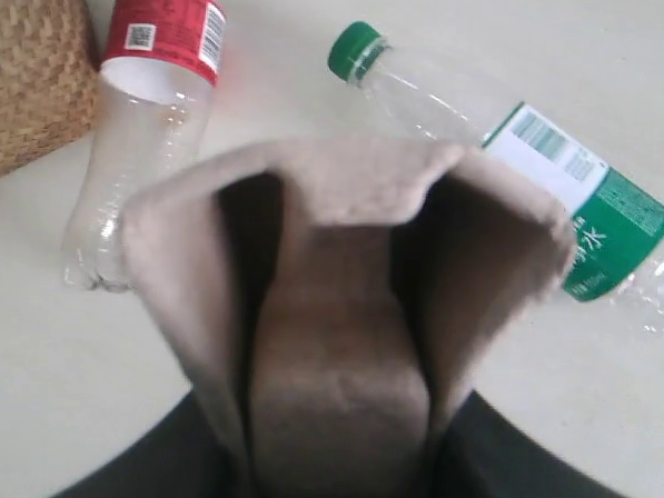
The distance between the lens and the spot at (176, 138) is 30.7 centimeters.
The distance between the lens and the spot at (525, 374) is 30.9 centimeters.
The distance between the lens and the spot at (558, 177) is 26.1 centimeters.
The distance between the lens and the spot at (485, 8) is 34.1 centimeters.
The distance between the lens and the spot at (661, 47) is 33.4 centimeters.
